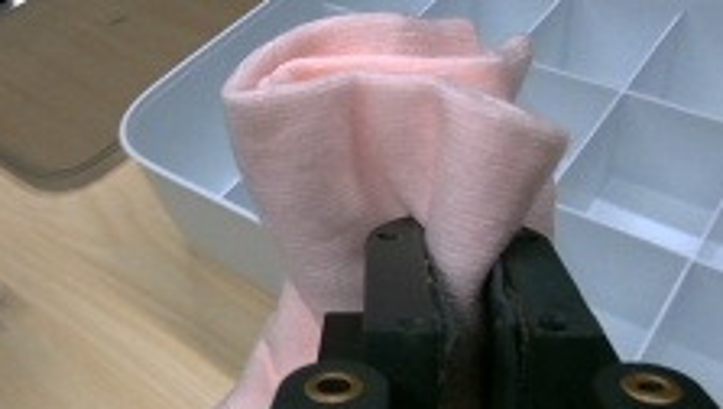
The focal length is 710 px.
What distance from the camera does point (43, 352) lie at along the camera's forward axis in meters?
0.342

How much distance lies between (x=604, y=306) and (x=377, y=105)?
0.237 meters

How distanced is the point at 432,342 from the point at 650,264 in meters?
0.215

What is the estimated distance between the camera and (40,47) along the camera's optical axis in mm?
537

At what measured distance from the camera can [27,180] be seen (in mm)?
430

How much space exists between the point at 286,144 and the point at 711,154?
0.278 metres

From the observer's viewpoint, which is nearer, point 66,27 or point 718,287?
point 718,287

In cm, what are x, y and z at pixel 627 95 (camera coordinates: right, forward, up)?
(12.4, 32.4, 5.0)

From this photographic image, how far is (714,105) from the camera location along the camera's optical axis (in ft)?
1.232

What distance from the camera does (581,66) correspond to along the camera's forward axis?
1.364 feet

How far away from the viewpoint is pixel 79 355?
1.107 feet

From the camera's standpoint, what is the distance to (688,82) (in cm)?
37.7

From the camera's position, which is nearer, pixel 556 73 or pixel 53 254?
pixel 556 73

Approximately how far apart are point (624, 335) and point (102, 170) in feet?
1.007

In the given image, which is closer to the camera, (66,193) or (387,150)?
(387,150)

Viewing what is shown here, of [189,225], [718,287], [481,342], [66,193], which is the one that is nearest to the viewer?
[481,342]

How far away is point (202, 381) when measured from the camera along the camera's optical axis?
317 mm

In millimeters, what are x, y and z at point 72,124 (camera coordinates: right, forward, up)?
(-185, 463, 51)

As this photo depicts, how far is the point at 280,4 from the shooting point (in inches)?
14.91

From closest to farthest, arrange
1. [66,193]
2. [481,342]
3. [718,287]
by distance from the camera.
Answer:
[481,342] → [718,287] → [66,193]

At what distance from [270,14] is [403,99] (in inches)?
11.88

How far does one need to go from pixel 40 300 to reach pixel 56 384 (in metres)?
0.055

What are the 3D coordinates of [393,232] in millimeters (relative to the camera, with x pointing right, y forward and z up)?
(5, 96, -4)
